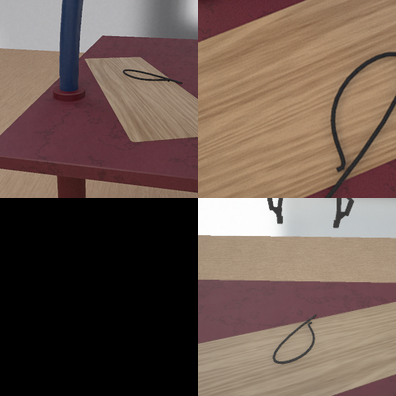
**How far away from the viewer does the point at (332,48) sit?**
423 millimetres

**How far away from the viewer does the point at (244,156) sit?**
437 millimetres

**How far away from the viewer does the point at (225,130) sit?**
440 millimetres

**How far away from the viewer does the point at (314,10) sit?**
426 millimetres

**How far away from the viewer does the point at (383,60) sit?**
414 millimetres

